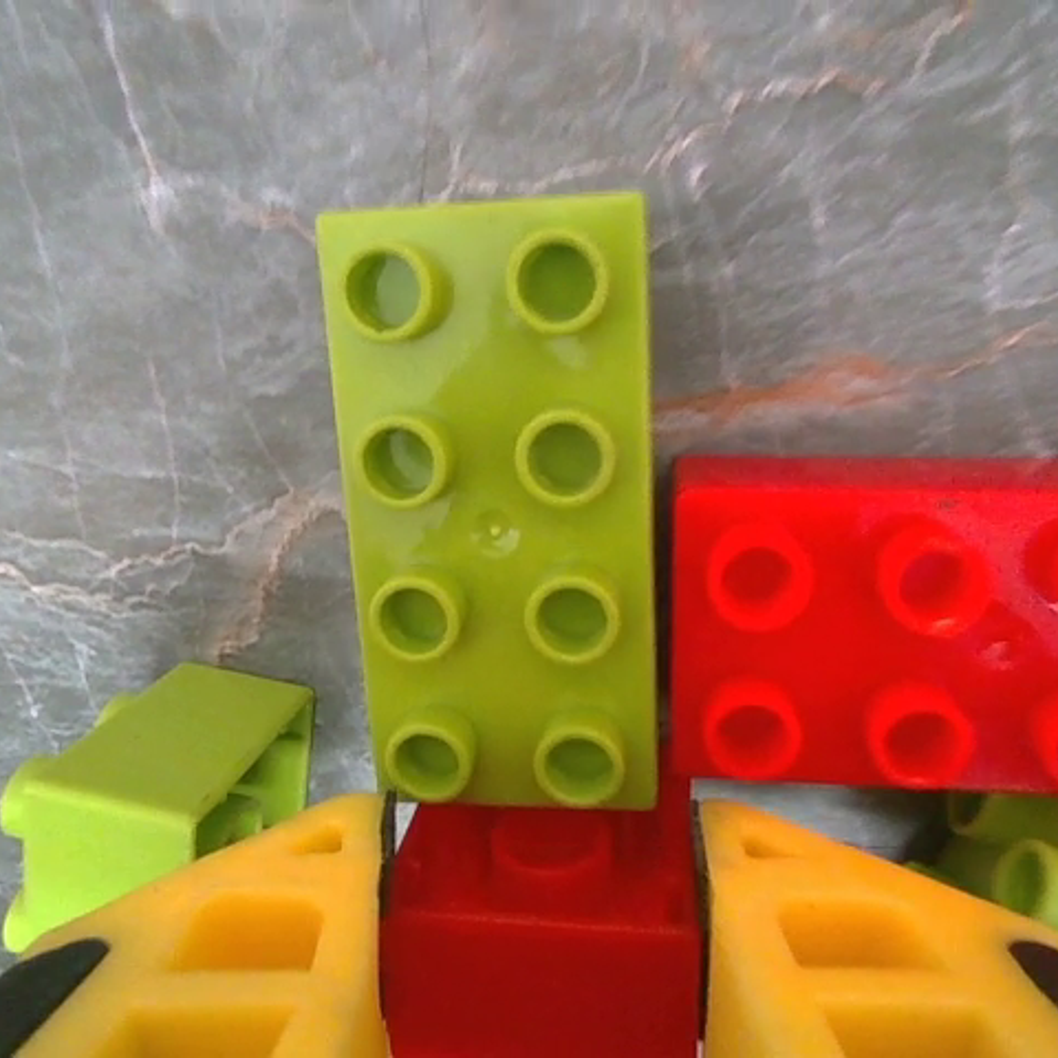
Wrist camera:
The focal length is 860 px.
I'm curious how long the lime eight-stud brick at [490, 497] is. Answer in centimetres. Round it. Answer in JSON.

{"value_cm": 6}

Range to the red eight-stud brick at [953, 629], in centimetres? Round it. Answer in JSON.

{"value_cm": 8}

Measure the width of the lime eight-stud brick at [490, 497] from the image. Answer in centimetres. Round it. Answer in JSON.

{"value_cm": 3}

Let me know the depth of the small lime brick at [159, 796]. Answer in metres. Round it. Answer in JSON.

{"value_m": 0.09}

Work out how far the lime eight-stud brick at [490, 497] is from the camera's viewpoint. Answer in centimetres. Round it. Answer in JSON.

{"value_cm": 9}

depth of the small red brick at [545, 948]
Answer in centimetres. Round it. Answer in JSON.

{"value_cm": 8}

